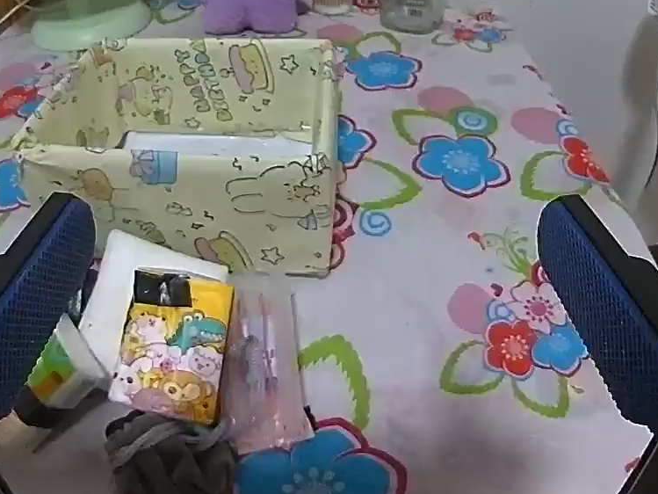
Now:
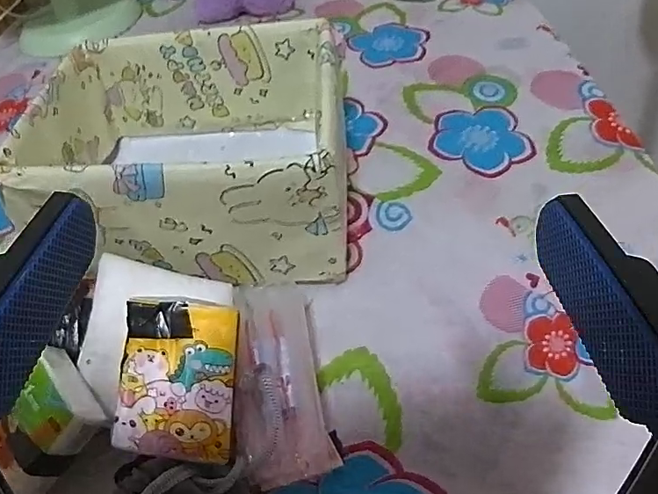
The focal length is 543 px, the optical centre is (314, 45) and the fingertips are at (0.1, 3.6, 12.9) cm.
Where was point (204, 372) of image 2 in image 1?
[199, 338]
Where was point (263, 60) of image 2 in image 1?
[269, 72]
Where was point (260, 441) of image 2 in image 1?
[243, 407]
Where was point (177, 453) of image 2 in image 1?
[167, 410]
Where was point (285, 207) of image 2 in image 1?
[282, 200]
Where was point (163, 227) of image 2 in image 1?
[169, 211]
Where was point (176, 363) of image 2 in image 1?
[174, 328]
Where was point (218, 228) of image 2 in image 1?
[219, 215]
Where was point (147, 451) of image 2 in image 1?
[140, 406]
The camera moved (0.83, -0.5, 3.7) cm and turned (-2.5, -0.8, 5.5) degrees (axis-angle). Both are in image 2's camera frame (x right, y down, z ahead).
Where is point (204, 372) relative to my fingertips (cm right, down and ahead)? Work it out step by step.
Same point in image 1: (199, 338)
Lens distortion: too large to triangulate
Depth ≈ 19.7 cm
Right of the camera ≈ -4.7 cm
Down from the camera ≈ 13.9 cm
Offset = (right, down, depth) - fingertips = (-4.7, 13.9, 19.7) - (0.1, 3.6, 12.9) = (-4.8, 10.3, 6.8) cm
Would the fingertips close on that exact spot? no
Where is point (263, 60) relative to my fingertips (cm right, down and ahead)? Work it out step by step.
Same point in image 1: (269, 72)
Lens distortion: small
With the camera's turn undone = (269, 72) rotated by (2.5, 0.8, -5.5) degrees = (278, 52)
Parallax in x = 278 - 263 = 15 px
Pixels from centre = 278 - 314 = -36 px
Depth = (focal length * move right - pixels from centre * move ahead) / parallax = (543 * 0.83 - (-36) * 3.7) / 15 = (450.69 - (-133.2)) / 15 = 583.89 / 15 = 38.9 cm
Right of the camera = (x - centre x) * depth / focal length = (263 - 314) * 38.9 / 543 = -3.7 cm
Down from the camera = (y - centre y) * depth / focal length = (60 - 45) * 38.9 / 543 = 1.1 cm
Offset = (right, down, depth) - fingertips = (-3.7, 1.1, 38.9) - (0.1, 3.6, 12.9) = (-3.8, -2.5, 26.0) cm
Would the fingertips close on that exact spot? no
